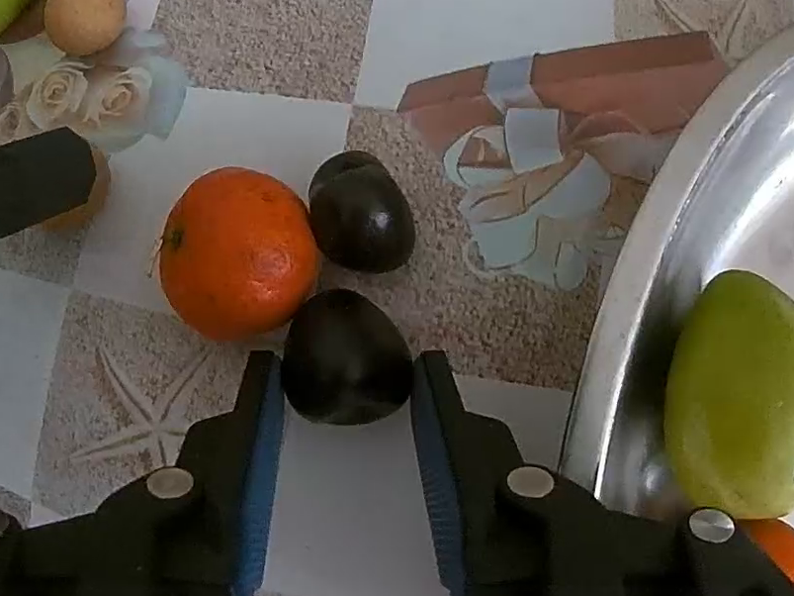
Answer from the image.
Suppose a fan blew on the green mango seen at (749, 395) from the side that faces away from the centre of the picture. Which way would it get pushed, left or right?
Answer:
left
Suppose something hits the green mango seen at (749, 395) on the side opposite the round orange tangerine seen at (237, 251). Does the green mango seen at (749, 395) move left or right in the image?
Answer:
left
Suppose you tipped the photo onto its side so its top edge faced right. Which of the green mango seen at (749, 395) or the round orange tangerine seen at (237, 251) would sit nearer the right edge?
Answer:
the round orange tangerine
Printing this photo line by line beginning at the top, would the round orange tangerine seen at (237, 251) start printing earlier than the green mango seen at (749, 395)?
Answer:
yes
